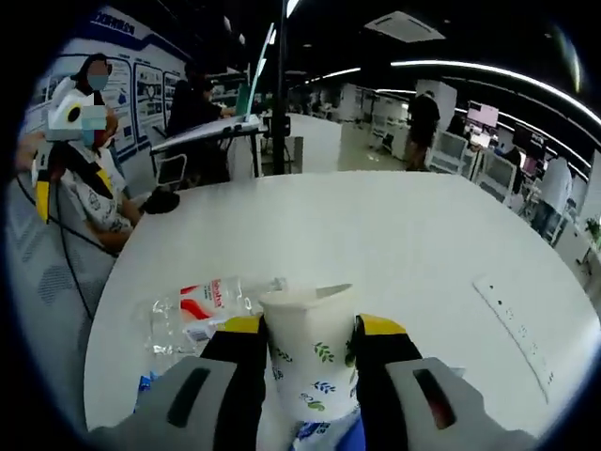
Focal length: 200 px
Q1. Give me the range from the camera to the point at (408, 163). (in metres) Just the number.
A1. 3.201

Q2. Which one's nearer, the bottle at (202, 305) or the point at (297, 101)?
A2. bottle at (202, 305)

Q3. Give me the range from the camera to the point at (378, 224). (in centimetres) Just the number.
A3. 34.5

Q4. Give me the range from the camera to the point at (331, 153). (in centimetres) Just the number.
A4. 186.2

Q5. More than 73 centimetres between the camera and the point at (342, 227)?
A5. no

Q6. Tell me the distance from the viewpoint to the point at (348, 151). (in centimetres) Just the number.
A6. 379.2

